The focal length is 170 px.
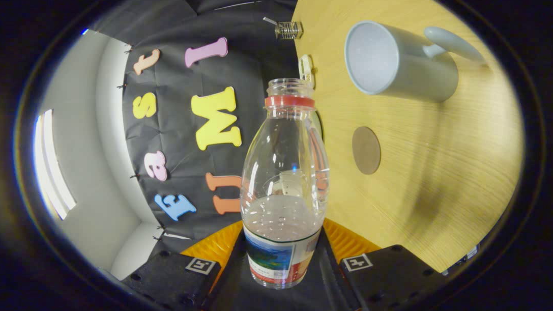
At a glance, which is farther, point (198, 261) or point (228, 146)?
point (228, 146)

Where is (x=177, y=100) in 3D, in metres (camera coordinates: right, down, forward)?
(-0.629, -0.400, 0.866)

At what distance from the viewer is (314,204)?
101mm

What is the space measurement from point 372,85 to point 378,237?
0.966 feet

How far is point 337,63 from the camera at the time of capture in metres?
0.310

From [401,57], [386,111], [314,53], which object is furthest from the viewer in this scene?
[314,53]

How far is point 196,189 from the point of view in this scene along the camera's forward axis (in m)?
1.028

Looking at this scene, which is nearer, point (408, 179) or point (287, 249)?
point (287, 249)

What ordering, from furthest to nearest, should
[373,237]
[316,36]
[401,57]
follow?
[316,36] → [373,237] → [401,57]

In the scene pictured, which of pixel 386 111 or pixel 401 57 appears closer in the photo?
pixel 401 57

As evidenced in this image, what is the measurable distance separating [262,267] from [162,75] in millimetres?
1290

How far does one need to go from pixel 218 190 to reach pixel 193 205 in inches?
12.56

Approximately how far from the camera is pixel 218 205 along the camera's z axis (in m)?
1.034

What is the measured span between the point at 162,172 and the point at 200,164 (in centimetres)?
40.4

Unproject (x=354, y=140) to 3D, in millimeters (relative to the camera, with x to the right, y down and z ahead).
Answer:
(161, -35, 315)

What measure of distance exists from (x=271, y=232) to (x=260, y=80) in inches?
33.20

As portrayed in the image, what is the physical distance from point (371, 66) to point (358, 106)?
0.597ft

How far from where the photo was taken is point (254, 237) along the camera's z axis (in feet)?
0.339

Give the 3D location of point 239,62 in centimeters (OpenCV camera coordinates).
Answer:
(-20.0, -57.3, 75.6)

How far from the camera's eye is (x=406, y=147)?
0.172m

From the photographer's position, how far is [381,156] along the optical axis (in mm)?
232

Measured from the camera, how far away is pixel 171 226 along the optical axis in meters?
1.211

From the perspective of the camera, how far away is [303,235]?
0.326ft
